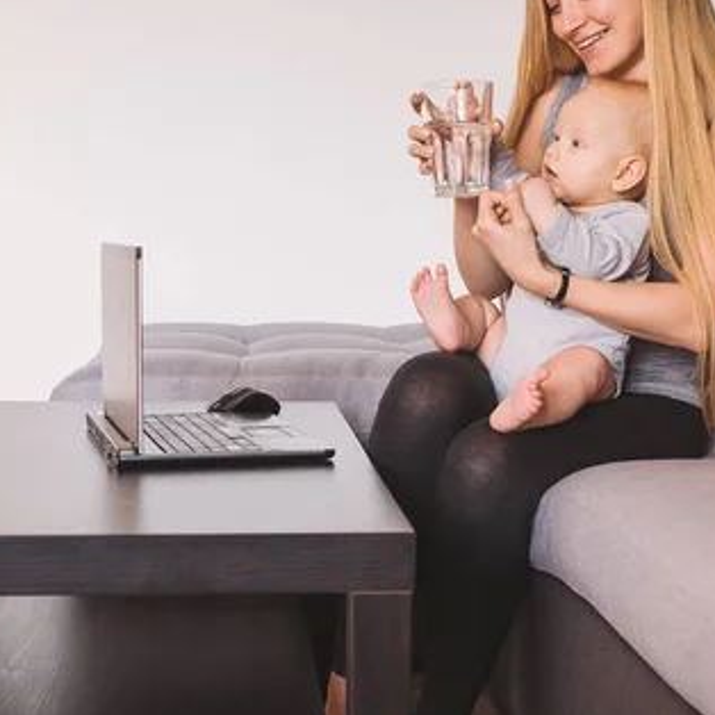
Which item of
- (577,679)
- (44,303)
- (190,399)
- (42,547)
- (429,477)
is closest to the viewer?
(42,547)

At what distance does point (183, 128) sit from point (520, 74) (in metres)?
1.55

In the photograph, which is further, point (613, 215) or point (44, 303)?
point (44, 303)

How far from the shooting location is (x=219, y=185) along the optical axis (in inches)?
131

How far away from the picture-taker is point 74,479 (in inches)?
55.3

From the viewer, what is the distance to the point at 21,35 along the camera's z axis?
3273 millimetres

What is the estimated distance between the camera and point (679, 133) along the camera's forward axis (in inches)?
64.8

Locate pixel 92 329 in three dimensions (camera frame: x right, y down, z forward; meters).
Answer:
(-0.60, -0.06, 3.33)

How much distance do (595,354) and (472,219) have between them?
33cm

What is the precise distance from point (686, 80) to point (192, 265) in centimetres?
184

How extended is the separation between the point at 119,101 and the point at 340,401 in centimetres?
133

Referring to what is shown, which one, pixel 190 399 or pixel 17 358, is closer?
pixel 190 399

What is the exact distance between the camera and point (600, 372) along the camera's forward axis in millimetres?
1642

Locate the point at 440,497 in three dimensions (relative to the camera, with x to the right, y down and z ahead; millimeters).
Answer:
(91, 153, 1596)

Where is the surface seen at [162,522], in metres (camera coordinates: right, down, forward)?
(-0.16, 0.14, 1.20)

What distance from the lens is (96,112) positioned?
3.29 metres

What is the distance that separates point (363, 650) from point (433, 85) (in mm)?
666

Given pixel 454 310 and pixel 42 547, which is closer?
pixel 42 547

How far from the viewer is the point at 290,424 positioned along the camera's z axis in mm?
1790

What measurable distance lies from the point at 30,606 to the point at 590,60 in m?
0.97

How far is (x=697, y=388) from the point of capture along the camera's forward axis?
172cm

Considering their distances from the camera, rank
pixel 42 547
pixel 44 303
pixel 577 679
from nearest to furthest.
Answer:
pixel 42 547 → pixel 577 679 → pixel 44 303

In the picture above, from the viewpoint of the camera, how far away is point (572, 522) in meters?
1.47
